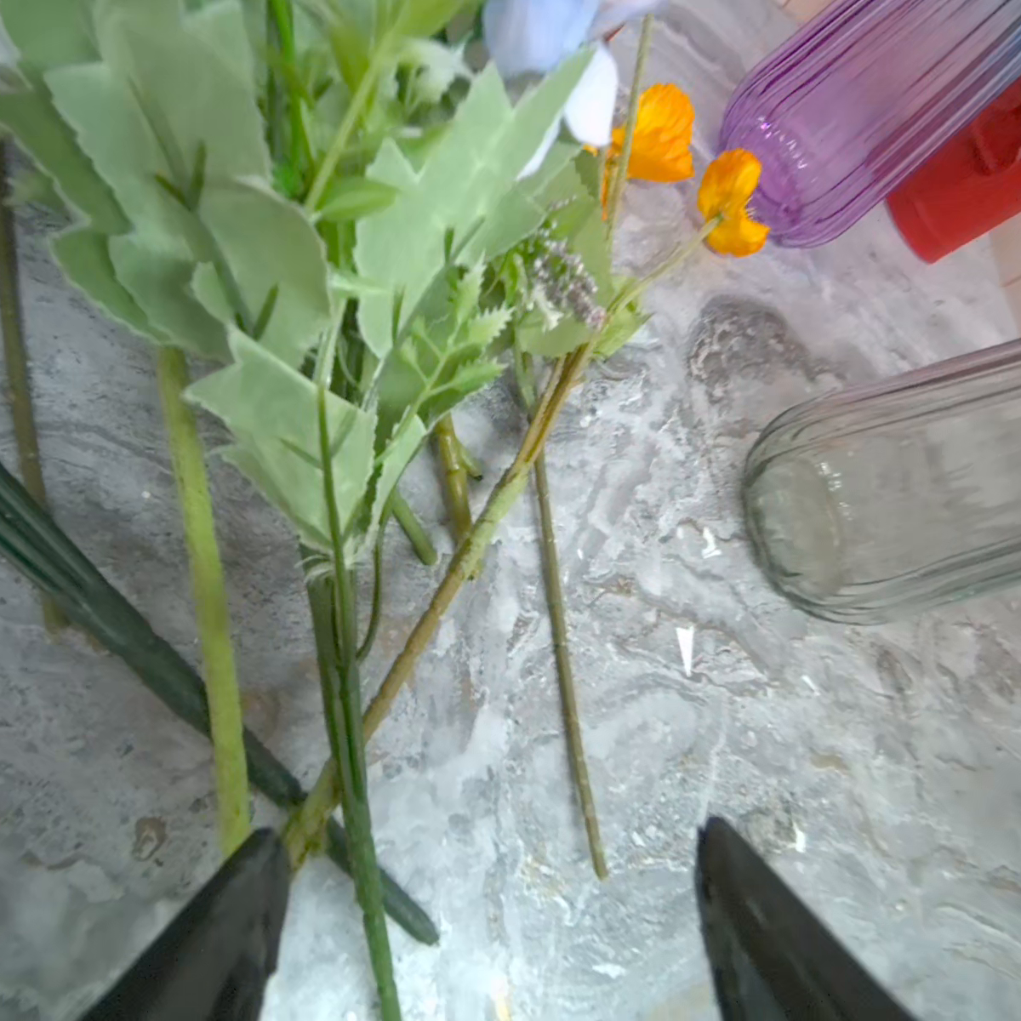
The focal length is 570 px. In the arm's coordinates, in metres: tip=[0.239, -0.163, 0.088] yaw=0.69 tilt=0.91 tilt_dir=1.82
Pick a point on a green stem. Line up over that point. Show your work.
Green stem: at (224, 710)
Going straight down, the gripper lands at: (376, 821)
Error right in the image: about -0.037 m
Error up in the image: about 0.023 m
Image right, in the arm's axes = (cos(yaw), sin(yaw)) = (cos(0.69), sin(0.69)) = (0.771, 0.637)
Image up, in the arm's axes = (-sin(yaw), cos(yaw)) = (-0.637, 0.771)
Move = error right * image right + error up * image up = -0.037 * (0.771, 0.637) + 0.023 * (-0.637, 0.771) = (-0.043, -0.006) m
Target = tip + move = (0.239, -0.163) + (-0.043, -0.006) = (0.196, -0.169) m
Length of the move = sqrt((-0.043)^2 + (-0.006)^2) = 0.043 m
Lined up before the move (within 0.02 m)? 0.043 >= 0.02, so no
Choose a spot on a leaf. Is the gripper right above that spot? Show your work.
Leaf: at (258, 395)
Going straight down, the gripper lands at: (376, 821)
Error right in the image: about -0.043 m
Error up in the image: about 0.064 m
Image right, in the arm's axes = (cos(yaw), sin(yaw)) = (cos(0.69), sin(0.69)) = (0.771, 0.637)
Image up, in the arm's axes = (-sin(yaw), cos(yaw)) = (-0.637, 0.771)
Move = error right * image right + error up * image up = -0.043 * (0.771, 0.637) + 0.064 * (-0.637, 0.771) = (-0.074, 0.022) m
Target = tip + move = (0.239, -0.163) + (-0.074, 0.022) = (0.165, -0.141) m
Length of the move = sqrt((-0.074)^2 + 0.022^2) = 0.077 m
Lined up (within 0.02 m)? 0.077 >= 0.02, so no
